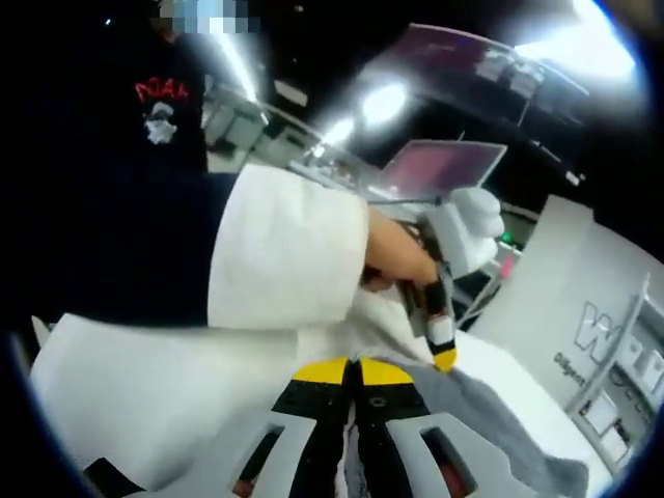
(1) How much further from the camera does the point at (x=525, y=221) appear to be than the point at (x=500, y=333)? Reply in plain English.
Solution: About 0.68 meters further away.
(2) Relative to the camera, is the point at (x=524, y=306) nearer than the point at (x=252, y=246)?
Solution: No
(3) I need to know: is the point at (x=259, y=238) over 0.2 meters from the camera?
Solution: No
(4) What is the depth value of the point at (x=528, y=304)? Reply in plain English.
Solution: I'd say 1.77 meters.
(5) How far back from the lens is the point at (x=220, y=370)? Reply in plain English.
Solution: 0.10 meters, roughly.
